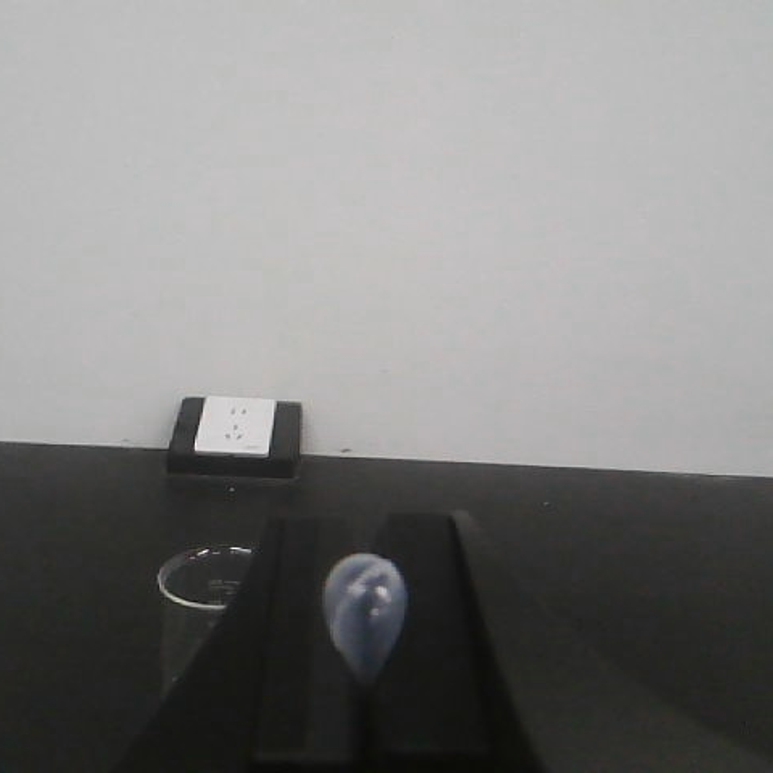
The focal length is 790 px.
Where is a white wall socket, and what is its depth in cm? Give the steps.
Pixel: (234, 427)
Endpoints: (198, 425), (272, 428)
Size in the image = √((272 - 198)² + (428 - 425)²) = 74 px
Real size ≈ 8.6 cm
Distance from the camera = focal length × real size / size in the image = 790 × 8.6 / 74 = 91.8 cm
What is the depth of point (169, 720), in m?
0.078
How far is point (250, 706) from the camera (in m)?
0.079
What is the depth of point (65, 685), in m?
0.509
